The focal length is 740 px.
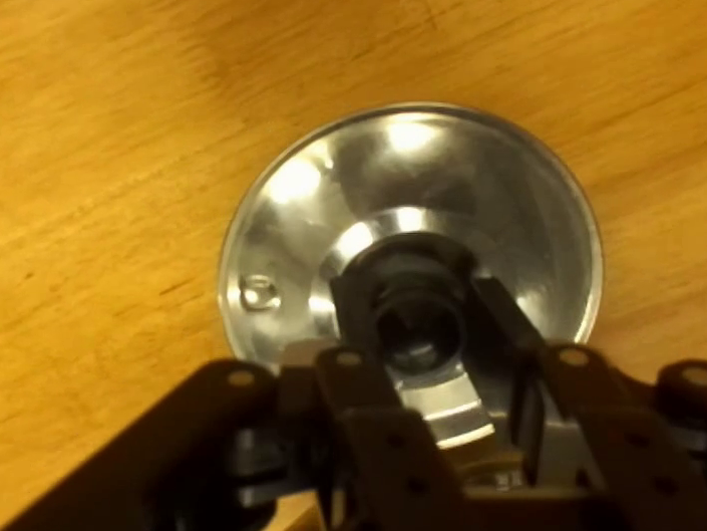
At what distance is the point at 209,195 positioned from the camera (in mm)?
229

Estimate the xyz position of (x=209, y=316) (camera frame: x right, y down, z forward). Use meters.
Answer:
(-0.049, 0.017, 0.245)

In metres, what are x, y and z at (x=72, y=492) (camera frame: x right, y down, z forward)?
(-0.035, 0.029, 0.091)

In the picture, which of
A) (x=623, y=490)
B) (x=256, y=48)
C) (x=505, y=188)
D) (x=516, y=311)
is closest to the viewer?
(x=623, y=490)

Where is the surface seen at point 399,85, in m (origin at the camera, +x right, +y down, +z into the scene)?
(0.014, -0.054, 0.221)

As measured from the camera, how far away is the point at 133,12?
20.6 centimetres

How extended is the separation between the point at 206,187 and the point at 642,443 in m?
0.159

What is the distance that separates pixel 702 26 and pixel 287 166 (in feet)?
0.440

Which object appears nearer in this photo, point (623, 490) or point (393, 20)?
point (623, 490)

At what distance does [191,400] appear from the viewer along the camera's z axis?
0.112 m

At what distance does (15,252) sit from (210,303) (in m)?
0.065

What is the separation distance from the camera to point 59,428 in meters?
0.257

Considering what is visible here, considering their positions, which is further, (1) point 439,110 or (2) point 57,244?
(2) point 57,244

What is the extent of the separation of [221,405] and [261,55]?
0.132 metres

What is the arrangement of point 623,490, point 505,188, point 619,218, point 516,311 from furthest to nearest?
point 619,218 > point 505,188 > point 516,311 > point 623,490

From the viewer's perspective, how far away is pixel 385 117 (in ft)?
0.562

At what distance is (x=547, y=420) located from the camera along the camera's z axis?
0.122 meters

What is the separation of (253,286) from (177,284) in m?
0.066

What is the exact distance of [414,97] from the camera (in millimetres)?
222

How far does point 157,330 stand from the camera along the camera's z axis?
0.806ft

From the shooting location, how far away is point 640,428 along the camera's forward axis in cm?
10.4

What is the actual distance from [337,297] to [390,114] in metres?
0.045

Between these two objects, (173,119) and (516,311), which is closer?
(516,311)
